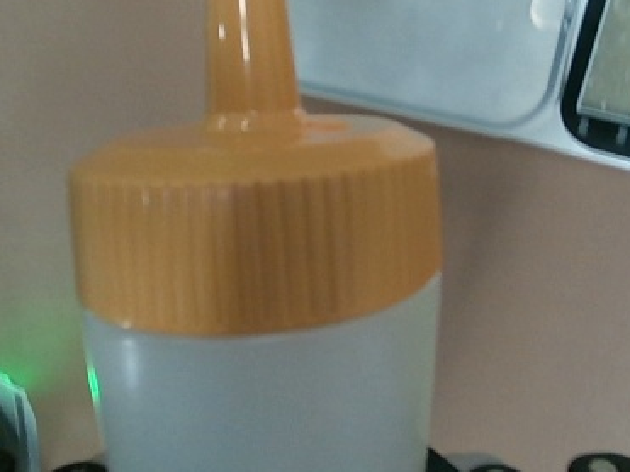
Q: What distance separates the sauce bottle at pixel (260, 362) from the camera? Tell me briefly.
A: 0.079 m from the camera.
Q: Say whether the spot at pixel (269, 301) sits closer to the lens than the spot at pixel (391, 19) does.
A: yes
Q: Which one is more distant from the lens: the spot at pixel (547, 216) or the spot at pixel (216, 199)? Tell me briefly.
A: The spot at pixel (547, 216) is deeper.
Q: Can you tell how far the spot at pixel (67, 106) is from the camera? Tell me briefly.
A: About 0.385 m from the camera.
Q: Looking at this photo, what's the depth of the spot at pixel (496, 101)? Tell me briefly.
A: The camera is 0.240 m from the spot at pixel (496, 101).
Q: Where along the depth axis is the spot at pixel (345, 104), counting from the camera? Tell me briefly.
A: That's 0.272 m.
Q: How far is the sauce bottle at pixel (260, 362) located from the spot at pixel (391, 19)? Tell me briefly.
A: That's roughly 0.194 m.
